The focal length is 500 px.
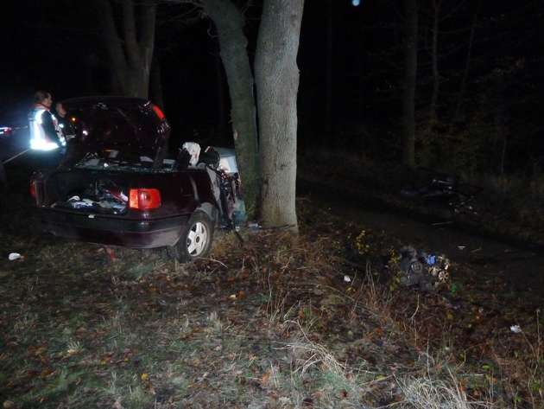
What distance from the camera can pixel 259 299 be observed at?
516 cm

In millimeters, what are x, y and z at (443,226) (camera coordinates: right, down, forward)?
(3258, 410, 9562)

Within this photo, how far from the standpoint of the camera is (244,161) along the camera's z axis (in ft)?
25.0

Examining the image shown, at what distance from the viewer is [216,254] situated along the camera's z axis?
6.36m

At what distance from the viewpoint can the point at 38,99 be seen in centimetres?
787

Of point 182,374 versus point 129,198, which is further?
point 129,198

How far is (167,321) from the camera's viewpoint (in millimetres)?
4543

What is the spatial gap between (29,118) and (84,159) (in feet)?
7.40

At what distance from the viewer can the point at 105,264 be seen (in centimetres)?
603

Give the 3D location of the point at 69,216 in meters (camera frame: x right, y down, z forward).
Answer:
(-2.31, 0.14, 5.75)

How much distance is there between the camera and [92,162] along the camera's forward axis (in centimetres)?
659

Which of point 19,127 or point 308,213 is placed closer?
point 308,213

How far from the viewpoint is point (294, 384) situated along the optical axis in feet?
11.9

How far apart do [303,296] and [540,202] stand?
7.93 meters

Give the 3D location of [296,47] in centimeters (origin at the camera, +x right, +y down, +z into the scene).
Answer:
(33, -212, 682)

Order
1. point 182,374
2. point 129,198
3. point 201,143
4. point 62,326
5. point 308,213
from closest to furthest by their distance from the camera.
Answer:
1. point 182,374
2. point 62,326
3. point 129,198
4. point 308,213
5. point 201,143

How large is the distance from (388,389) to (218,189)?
3929 mm

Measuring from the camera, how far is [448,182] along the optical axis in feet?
36.4

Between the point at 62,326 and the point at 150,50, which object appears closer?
the point at 62,326

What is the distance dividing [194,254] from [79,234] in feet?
4.43

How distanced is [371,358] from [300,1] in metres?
4.75

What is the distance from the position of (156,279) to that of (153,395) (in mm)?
2219

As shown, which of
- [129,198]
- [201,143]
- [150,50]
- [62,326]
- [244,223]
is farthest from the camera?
[201,143]
